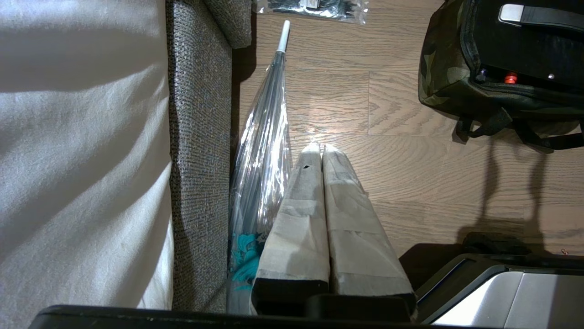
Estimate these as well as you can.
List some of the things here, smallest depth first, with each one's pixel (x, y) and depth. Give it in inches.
1. white blanket: [85, 210]; 6.6 in
2. gray fabric sofa: [202, 35]; 13.2 in
3. camouflage bag: [450, 82]; 19.0 in
4. clear plastic umbrella: [262, 167]; 21.8 in

